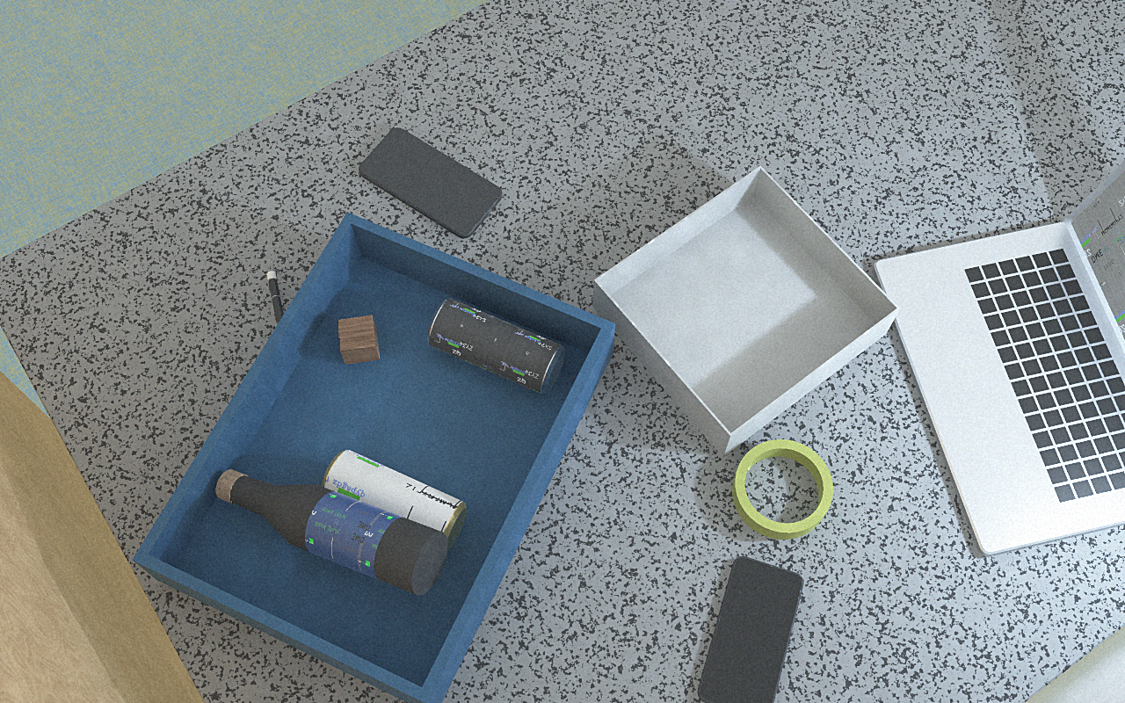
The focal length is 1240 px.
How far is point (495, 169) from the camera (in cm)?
138.1
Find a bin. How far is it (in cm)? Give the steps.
Pixel: (743, 308)
Opposite edges: (651, 373), (831, 238)
Span in pixels = sqrt((831 - 651)^2 + (373 - 238)^2) = 225 px
Real span ≈ 23.6 cm
Depth = focal length * real span / span in pixels = 1240 * 23.6 / 225 = 130.1 cm
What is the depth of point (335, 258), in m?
1.264
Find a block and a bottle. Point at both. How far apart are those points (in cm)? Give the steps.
Block: at (358, 339), depth ≈ 125.3 cm
Bottle: at (344, 530), depth ≈ 111.5 cm
Difference in the image plane ≈ 17.3 cm
Depth difference = 125.3 - 111.5 = 13.8 cm
Straight-line distance = sqrt(difference in the image plane^2 + depth difference^2) = sqrt(17.3^2 + 13.8^2) = 22.1 cm
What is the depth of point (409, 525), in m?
1.111
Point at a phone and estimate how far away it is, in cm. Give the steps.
Pixel: (751, 634)
Opposite edges: (715, 626), (787, 646)
Span in pixels = sqrt((787 - 715)^2 + (646 - 626)^2) = 75 px
Real span ≈ 6.9 cm
Depth = focal length * real span / span in pixels = 1240 * 6.9 / 75 = 114.1 cm
